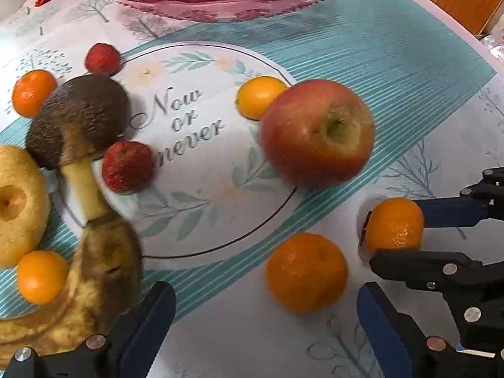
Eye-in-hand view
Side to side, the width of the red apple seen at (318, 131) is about 5.8 cm.
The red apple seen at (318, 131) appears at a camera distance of 13.0 cm.
